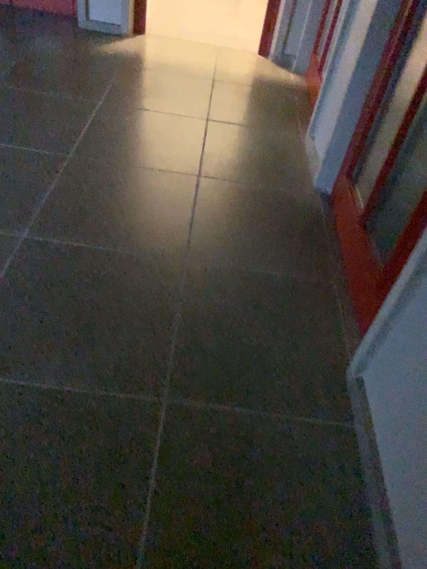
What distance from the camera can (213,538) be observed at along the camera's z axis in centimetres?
122

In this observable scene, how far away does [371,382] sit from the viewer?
148 cm

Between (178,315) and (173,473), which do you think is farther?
(178,315)

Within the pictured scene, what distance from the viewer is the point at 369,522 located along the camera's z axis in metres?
1.29

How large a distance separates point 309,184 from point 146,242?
1.06m

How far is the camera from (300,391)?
159 centimetres

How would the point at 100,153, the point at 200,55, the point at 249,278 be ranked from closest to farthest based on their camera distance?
the point at 249,278, the point at 100,153, the point at 200,55

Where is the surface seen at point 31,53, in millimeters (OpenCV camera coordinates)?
(-1321, -1639, 3432)

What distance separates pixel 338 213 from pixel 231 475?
4.39 ft

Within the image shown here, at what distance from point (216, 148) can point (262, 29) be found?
232 centimetres

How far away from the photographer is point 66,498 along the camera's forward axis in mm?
1234

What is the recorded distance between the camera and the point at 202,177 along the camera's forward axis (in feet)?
8.24

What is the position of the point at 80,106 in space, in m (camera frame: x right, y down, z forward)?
(-0.83, -1.07, 2.94)

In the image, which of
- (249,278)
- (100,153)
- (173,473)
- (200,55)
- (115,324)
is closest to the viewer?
(173,473)

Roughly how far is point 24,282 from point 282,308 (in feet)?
3.26

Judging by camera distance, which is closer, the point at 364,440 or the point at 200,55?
the point at 364,440

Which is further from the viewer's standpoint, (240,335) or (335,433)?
(240,335)

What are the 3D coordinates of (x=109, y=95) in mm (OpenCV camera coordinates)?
(-687, -1213, 3125)

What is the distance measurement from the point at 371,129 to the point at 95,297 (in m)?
1.43

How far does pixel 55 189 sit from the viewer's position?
2.26 metres

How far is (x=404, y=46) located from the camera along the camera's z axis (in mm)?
1918

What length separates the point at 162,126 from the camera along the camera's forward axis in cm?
290

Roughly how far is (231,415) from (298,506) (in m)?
0.32
